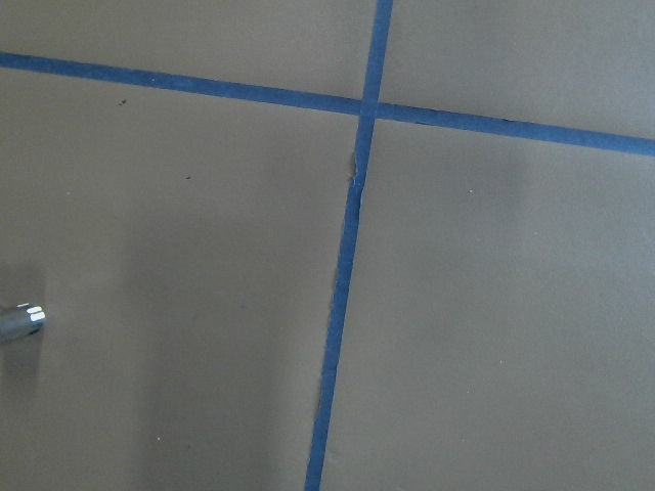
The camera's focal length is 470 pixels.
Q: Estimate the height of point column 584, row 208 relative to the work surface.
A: approx. 0.0cm
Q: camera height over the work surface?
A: approx. 30.7cm
